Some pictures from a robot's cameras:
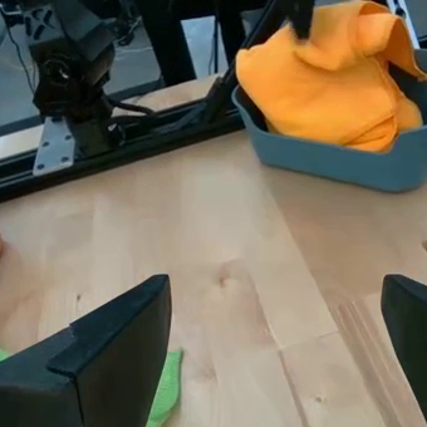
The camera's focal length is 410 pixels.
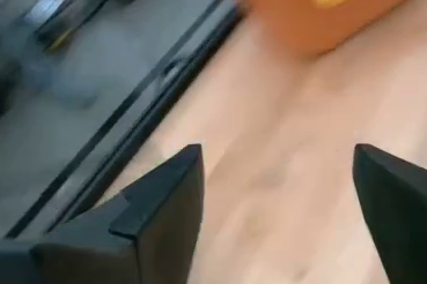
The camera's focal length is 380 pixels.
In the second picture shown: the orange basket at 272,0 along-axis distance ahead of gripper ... 35.7 centimetres
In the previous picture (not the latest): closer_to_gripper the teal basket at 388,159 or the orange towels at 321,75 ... The teal basket
